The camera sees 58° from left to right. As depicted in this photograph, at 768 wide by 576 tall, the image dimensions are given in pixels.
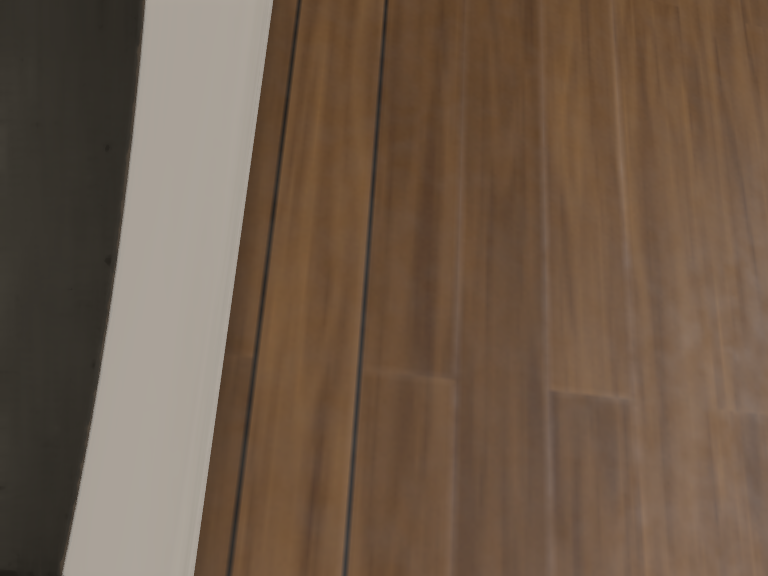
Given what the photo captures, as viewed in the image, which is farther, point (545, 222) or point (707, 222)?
point (707, 222)

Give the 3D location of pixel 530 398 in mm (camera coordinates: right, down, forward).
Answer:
(209, 158, 992)

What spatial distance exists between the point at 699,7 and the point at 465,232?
2.321 feet

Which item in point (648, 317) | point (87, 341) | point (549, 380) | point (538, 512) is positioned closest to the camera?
point (87, 341)

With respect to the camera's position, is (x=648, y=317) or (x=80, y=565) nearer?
(x=80, y=565)

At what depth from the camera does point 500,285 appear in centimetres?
103.6

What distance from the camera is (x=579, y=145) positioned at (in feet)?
3.778

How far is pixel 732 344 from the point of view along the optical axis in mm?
1103

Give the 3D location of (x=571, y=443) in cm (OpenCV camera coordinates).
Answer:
(26.6, 22.0, 98.6)

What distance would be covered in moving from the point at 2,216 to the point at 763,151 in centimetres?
130.9

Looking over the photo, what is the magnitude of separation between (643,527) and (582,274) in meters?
0.375

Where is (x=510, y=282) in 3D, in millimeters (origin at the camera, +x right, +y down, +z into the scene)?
(189, -8, 1042)

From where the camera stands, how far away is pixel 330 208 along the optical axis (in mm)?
1008

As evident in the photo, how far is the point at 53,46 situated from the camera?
0.277m

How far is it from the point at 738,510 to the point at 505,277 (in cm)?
47.9

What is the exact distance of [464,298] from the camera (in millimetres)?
1016

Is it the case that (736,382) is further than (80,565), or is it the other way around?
(736,382)

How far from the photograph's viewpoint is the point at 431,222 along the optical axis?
1041 mm

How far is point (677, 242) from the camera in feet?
3.736

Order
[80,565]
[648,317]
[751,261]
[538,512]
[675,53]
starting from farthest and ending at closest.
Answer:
[675,53]
[751,261]
[648,317]
[538,512]
[80,565]

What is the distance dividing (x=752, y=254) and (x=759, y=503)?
40.5 centimetres

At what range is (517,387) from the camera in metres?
0.993

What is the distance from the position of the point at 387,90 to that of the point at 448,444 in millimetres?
550
